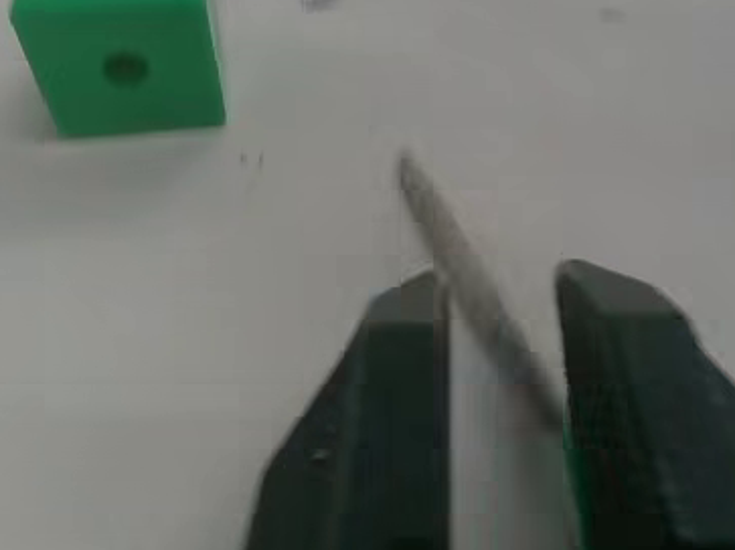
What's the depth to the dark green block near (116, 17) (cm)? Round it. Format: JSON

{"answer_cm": 12}

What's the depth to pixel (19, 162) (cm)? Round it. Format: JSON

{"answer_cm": 14}

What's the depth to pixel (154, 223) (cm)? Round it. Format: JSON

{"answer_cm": 13}

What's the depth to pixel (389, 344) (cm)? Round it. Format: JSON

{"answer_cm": 8}

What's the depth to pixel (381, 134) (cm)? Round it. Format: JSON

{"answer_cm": 14}

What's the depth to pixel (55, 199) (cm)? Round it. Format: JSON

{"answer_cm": 14}

